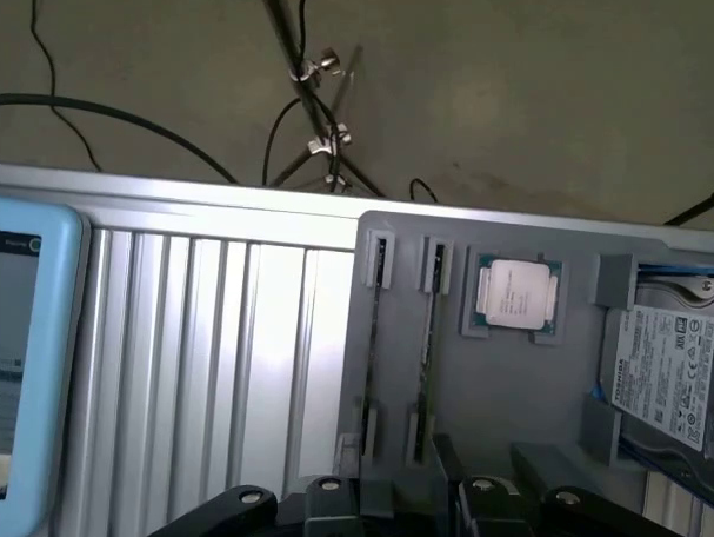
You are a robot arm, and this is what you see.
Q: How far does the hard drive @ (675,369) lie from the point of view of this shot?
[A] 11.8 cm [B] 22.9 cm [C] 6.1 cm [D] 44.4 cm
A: [B]
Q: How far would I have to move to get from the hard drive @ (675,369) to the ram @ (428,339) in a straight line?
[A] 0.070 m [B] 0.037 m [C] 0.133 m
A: [C]
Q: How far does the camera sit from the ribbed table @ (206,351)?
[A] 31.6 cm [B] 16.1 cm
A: [A]
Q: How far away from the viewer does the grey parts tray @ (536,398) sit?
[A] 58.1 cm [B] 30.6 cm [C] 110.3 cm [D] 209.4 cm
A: [B]
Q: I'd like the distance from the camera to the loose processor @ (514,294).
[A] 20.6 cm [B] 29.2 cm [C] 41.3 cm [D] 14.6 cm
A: [B]
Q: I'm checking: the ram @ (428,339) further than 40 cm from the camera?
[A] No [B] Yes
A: [A]
